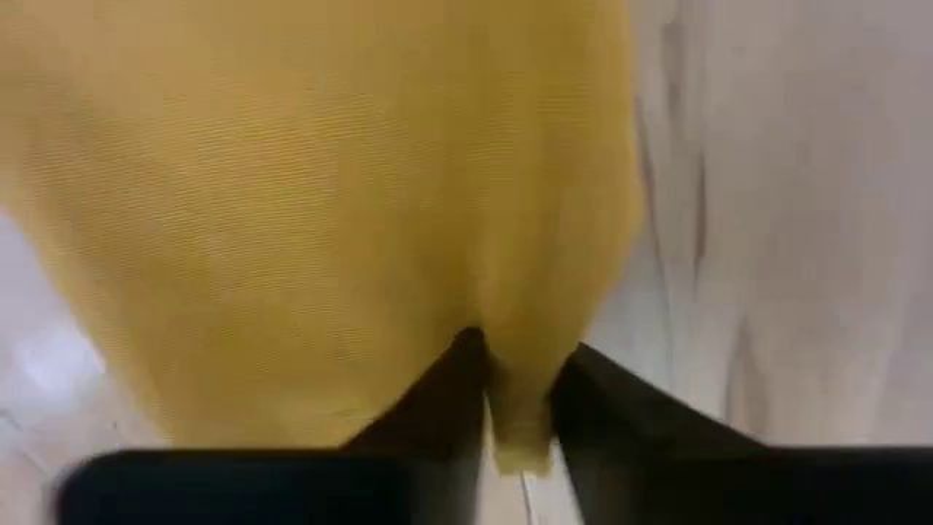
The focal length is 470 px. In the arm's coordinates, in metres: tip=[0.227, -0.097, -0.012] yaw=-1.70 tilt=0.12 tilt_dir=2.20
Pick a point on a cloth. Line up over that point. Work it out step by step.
Cloth: pixel (318, 177)
Where the gripper would land: (515, 345)
Error right in the image ≈ -0.041 m
Error up in the image ≈ 0.039 m
Image right, in the arm's axes = (cos(yaw), sin(yaw)) = (cos(-1.70), sin(-1.70)) = (-0.129, -0.992)
Image up, in the arm's axes = (-sin(yaw), cos(yaw)) = (0.992, -0.129)
Move = error right × image right + error up × image up = -0.041 × (-0.129, -0.992) + 0.039 × (0.992, -0.129) = (0.044, 0.036) m
Target = tip + move = (0.227, -0.097) + (0.044, 0.036) = (0.271, -0.061) m
Length of the move = √(0.044² + 0.036²) = 0.057 m
Lined up to begin with (within 0.02 m)? 0.057 ≥ 0.02, so no
